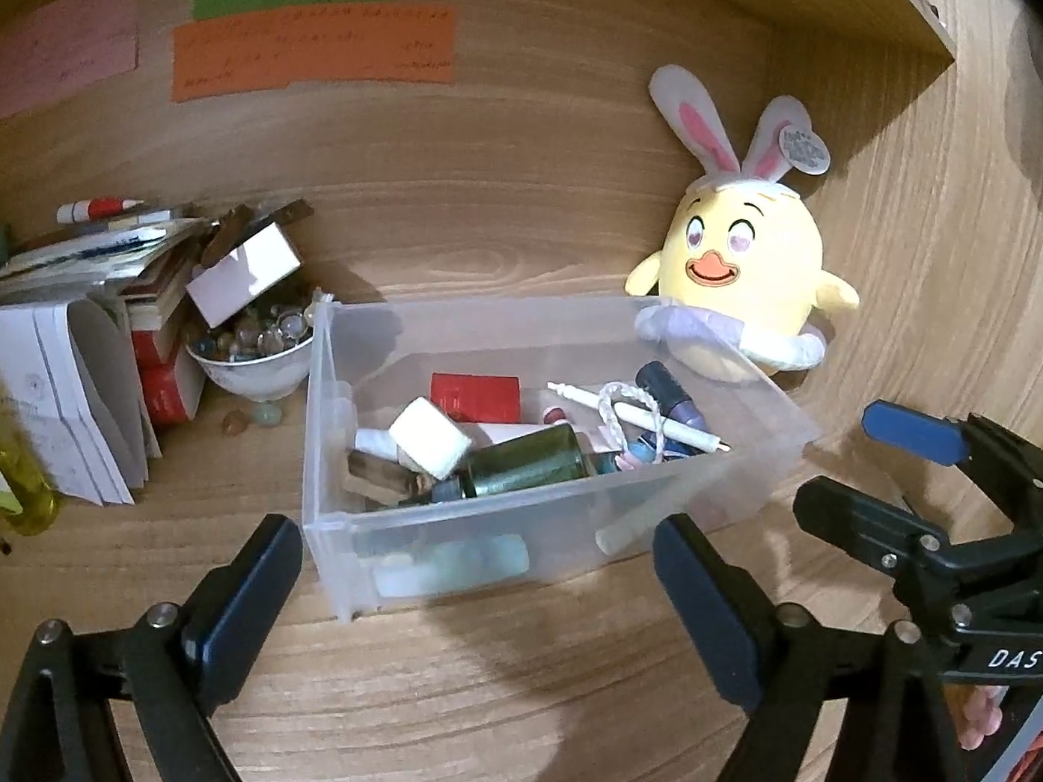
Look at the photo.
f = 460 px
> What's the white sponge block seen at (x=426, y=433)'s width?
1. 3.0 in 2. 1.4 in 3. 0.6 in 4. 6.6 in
2. 1.4 in
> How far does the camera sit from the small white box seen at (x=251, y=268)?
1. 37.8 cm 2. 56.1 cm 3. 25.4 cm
3. 25.4 cm
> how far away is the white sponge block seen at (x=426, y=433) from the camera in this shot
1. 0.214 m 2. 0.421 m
1. 0.214 m
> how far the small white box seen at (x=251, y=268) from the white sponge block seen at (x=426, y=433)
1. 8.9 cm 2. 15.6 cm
2. 15.6 cm
